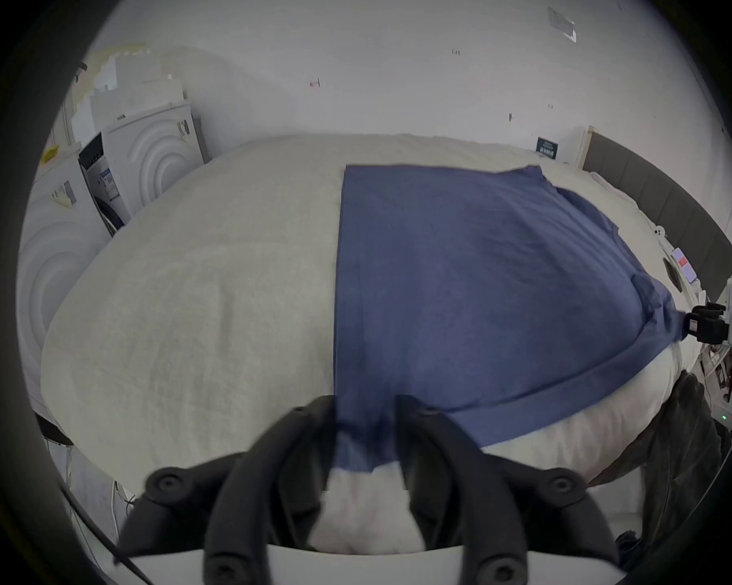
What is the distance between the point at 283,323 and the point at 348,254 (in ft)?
0.32

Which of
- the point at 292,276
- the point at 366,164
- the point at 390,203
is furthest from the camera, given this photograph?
the point at 366,164

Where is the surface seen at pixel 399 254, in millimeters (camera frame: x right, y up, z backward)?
(35, 40, -236)

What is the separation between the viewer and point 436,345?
0.17 meters

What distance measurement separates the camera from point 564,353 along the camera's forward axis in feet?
0.51

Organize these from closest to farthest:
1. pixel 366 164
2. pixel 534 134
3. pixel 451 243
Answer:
pixel 451 243 < pixel 366 164 < pixel 534 134

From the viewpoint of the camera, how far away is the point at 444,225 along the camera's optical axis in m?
0.27

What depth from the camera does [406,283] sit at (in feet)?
0.69

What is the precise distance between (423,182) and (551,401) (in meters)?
0.36

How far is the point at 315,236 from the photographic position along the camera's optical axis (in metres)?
0.27

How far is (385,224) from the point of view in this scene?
272 millimetres

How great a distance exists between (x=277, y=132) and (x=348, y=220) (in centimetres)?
100.1

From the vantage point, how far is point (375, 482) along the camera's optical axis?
0.358 ft

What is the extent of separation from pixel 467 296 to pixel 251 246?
0.25m

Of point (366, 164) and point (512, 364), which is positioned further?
point (366, 164)

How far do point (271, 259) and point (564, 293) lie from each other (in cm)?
33.7

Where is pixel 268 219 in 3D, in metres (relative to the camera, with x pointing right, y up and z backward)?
(-0.139, 0.105, -0.299)

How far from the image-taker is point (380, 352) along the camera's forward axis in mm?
167

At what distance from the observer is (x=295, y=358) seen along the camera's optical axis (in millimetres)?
165

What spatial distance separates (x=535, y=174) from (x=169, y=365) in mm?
718

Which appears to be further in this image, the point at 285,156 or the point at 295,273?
the point at 285,156

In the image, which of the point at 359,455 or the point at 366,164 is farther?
the point at 366,164

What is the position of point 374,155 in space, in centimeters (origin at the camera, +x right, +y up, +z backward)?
(2.2, 34.3, -50.9)
